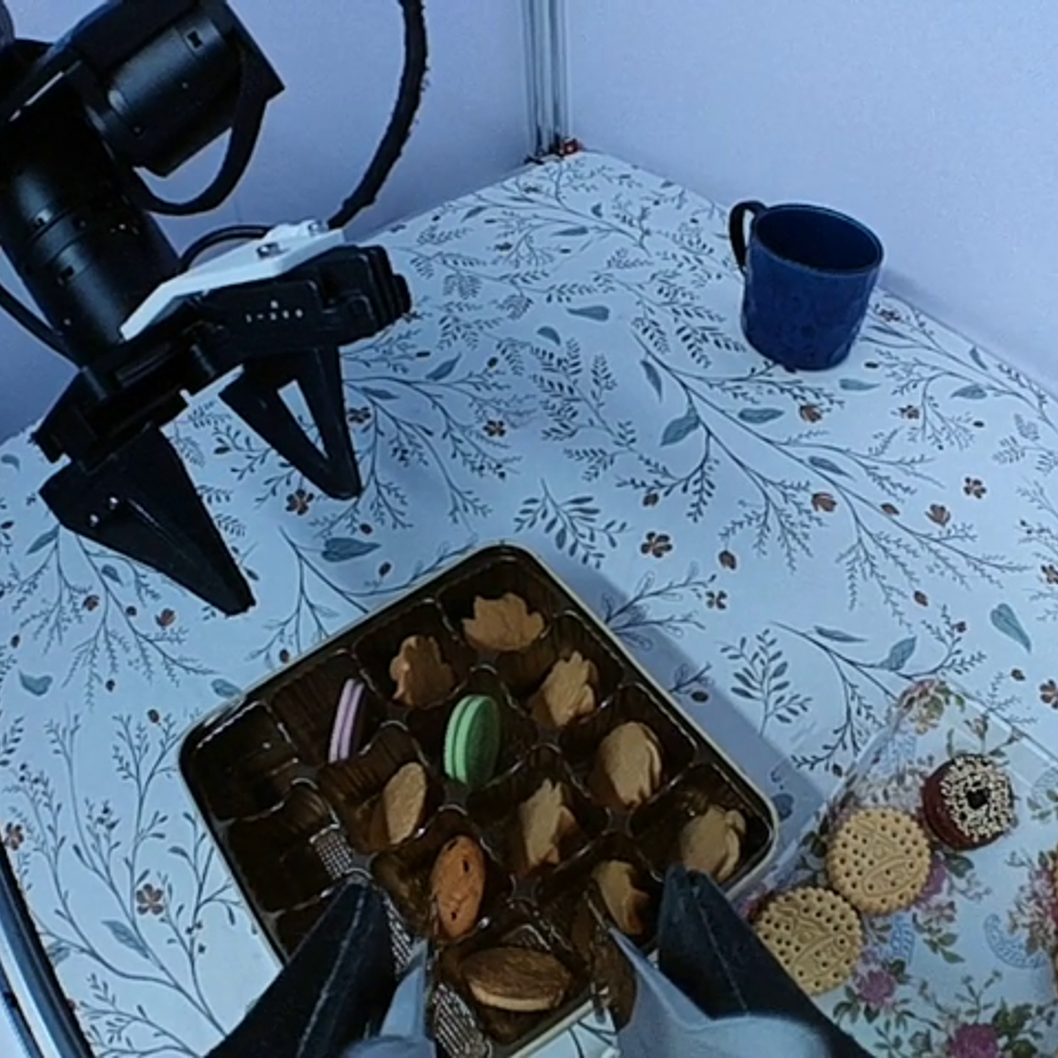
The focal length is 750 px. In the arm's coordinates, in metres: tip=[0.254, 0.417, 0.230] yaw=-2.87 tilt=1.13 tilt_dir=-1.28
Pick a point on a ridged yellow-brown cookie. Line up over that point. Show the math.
Ridged yellow-brown cookie: at (878, 854)
Spot straight below the gripper: (558, 990)
Error right in the image ≈ 0.138 m
Error up in the image ≈ 0.044 m
Image right, in the arm's axes = (cos(yaw), sin(yaw)) = (cos(-2.87), sin(-2.87)) = (-0.963, -0.268)
Image up, in the arm's axes = (-sin(yaw), cos(yaw)) = (0.268, -0.963)
Move = error right × image right + error up × image up = 0.138 × (-0.963, -0.268) + 0.044 × (0.268, -0.963) = (-0.121, -0.079) m
Target = tip + move = (0.254, 0.417) + (-0.121, -0.079) = (0.133, 0.338) m
Length of the move = √((-0.121)² + (-0.079)²) = 0.145 m
Already lined up (within 0.02 m)? 0.145 ≥ 0.02, so no
